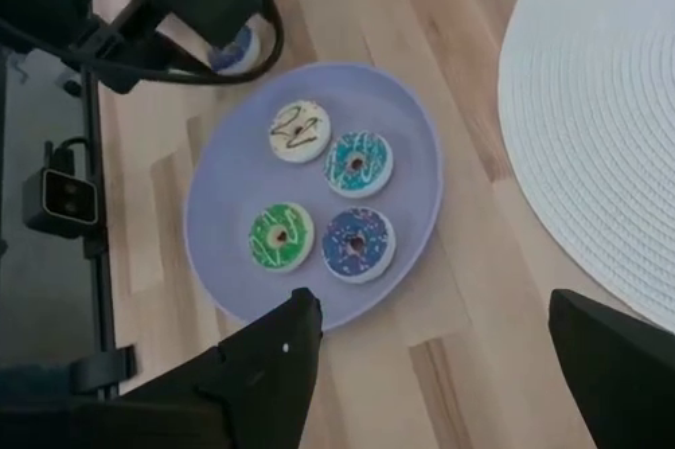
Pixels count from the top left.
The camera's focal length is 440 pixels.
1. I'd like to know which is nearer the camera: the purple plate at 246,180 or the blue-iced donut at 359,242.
The blue-iced donut.
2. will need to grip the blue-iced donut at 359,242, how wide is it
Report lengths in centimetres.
Just about 4.9 cm.
